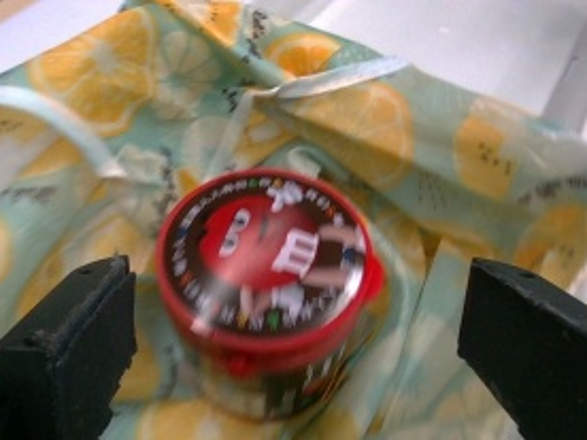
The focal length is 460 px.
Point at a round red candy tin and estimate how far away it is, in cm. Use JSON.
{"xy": [271, 271], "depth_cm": 13.0}
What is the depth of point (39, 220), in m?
0.149
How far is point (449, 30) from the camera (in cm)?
33.4
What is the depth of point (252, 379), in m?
0.133
